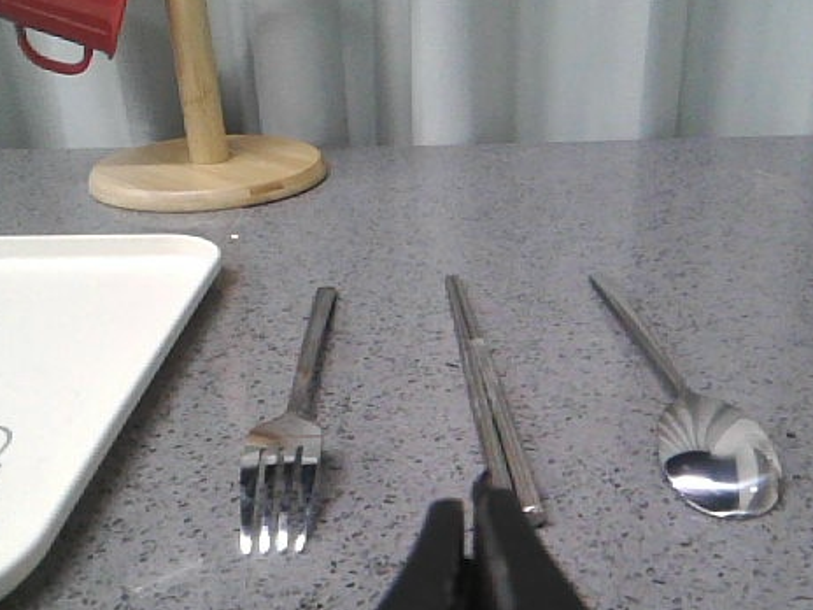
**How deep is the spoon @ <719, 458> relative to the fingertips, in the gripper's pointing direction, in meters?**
about 0.137 m

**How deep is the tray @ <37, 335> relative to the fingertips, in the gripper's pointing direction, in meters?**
about 0.240 m

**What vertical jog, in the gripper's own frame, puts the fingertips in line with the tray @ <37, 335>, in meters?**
0.062 m down

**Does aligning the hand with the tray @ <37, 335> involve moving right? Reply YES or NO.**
NO

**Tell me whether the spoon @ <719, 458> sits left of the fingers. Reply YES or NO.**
NO

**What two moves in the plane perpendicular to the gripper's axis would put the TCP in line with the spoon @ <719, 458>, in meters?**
0.076 m right / 0.061 m down

